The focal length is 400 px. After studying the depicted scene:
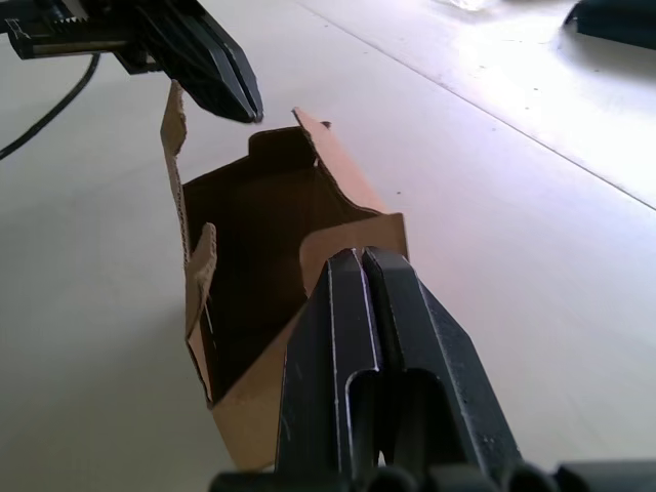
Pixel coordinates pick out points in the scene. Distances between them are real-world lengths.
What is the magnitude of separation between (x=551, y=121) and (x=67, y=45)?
0.997 feet

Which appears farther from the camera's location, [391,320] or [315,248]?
[315,248]

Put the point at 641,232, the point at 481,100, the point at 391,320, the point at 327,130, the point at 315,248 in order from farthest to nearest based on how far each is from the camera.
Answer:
the point at 481,100, the point at 641,232, the point at 327,130, the point at 315,248, the point at 391,320

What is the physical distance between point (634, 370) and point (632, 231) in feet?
0.29

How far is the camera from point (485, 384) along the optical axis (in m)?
0.06

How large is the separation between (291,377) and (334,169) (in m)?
0.09

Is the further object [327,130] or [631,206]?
[631,206]

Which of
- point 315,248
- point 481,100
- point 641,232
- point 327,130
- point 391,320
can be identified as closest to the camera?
point 391,320

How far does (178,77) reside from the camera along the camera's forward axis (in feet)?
0.58

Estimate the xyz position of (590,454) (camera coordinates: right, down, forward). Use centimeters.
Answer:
(10.0, 8.0, 15.5)

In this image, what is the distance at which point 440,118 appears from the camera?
1.003ft

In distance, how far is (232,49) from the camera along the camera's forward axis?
16.7cm

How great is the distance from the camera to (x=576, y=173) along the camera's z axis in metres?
0.26

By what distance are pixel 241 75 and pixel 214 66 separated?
1.1cm

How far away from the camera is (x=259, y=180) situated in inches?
7.22

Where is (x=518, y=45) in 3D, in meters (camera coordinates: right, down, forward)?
(0.177, -0.189, 0.380)

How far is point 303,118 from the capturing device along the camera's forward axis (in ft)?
0.53

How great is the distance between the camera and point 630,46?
1.201 ft

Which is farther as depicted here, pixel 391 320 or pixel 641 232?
pixel 641 232

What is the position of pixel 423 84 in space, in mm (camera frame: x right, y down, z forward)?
(78, -135, 338)

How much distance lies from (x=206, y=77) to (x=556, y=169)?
0.726ft

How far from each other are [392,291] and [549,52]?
398 millimetres

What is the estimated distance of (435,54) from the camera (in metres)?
0.37
